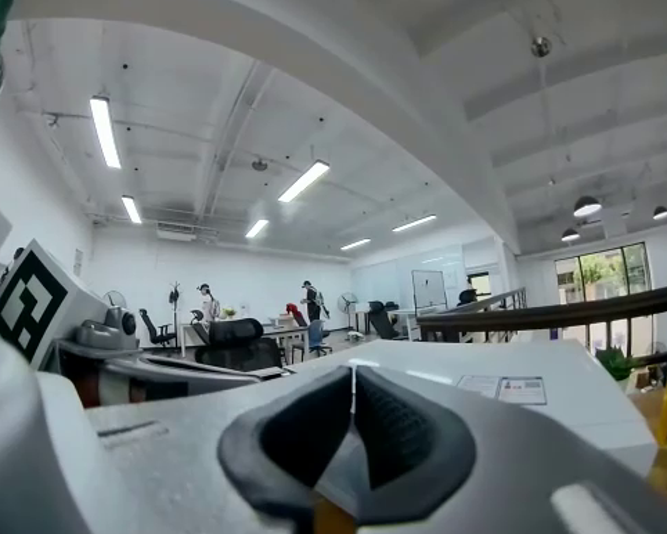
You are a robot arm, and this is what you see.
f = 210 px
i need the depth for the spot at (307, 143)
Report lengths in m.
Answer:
2.70 m
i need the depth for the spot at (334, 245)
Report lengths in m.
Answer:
5.36 m
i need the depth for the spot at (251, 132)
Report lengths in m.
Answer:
2.38 m
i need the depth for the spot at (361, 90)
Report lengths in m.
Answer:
0.85 m
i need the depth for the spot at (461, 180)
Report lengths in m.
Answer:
1.65 m
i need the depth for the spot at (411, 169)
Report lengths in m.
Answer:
3.17 m
